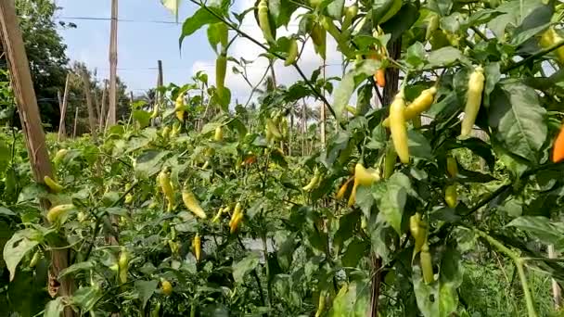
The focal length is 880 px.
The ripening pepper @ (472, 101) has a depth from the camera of 117cm.
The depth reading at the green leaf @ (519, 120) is 116cm.
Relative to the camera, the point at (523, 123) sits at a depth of 116cm.
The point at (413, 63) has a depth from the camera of 121cm.
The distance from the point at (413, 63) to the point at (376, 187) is 18cm.
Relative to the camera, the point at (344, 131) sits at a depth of 138cm.
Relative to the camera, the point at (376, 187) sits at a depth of 125cm.
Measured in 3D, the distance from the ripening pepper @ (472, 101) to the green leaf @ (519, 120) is 7cm.
